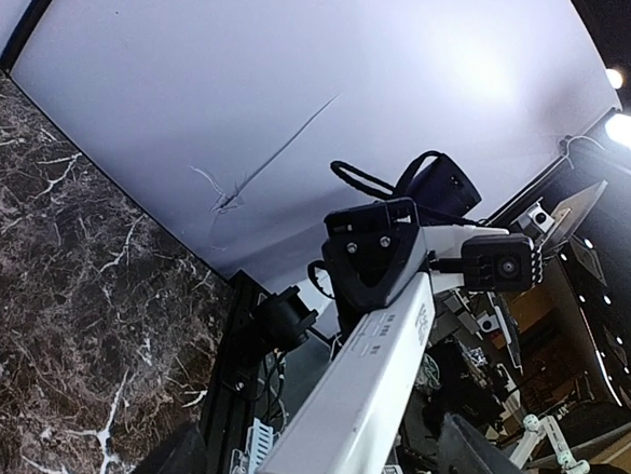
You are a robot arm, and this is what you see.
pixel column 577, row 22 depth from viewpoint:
554 millimetres
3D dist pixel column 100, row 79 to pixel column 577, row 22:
988 millimetres
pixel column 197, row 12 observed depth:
567 millimetres
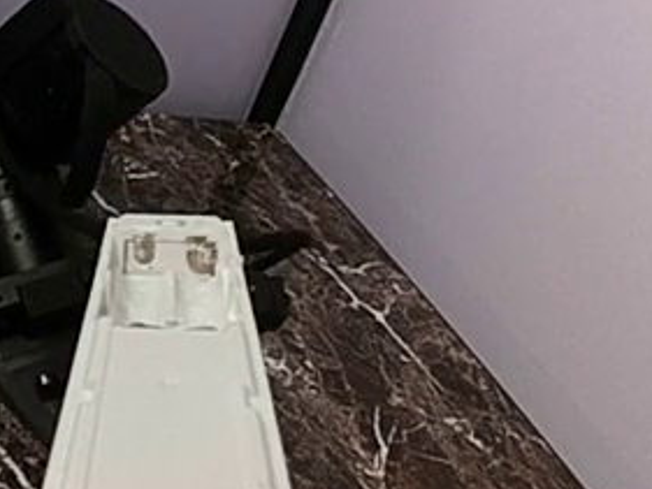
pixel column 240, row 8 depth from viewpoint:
959 millimetres
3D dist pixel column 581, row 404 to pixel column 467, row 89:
345 millimetres
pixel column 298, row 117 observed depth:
1046 millimetres
